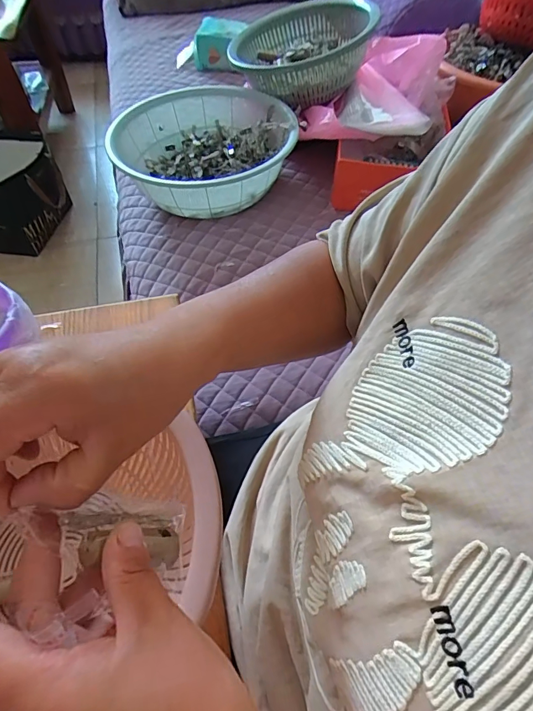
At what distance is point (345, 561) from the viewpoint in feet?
0.720

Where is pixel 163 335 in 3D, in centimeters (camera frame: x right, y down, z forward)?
(-5.6, -1.1, 23.3)

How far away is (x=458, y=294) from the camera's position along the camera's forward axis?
0.218m

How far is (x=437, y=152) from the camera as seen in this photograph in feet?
0.880

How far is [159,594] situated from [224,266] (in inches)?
22.73

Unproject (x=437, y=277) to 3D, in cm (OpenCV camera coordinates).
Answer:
(9.3, -4.2, 23.3)

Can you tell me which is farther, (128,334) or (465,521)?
(128,334)

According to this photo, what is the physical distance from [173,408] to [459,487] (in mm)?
142

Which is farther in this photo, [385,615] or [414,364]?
[414,364]

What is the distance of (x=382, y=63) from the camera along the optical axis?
810 mm

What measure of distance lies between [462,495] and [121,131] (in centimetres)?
81.9

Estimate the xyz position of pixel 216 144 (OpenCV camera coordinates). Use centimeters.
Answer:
(-9.4, -39.9, 80.4)

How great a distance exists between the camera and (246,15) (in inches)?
49.37

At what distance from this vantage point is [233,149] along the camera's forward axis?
77.0 centimetres

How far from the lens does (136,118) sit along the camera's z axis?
0.797 meters

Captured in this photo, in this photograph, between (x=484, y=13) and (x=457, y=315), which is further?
(x=484, y=13)

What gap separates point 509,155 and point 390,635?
8.93 inches

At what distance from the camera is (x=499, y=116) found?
0.219 m

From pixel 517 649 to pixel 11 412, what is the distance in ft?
0.693

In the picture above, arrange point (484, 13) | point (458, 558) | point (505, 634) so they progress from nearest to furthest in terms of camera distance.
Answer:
point (505, 634) < point (458, 558) < point (484, 13)

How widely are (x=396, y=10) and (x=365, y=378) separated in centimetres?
132.5

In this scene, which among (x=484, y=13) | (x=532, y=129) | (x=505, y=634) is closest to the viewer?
(x=505, y=634)

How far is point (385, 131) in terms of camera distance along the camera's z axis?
734mm
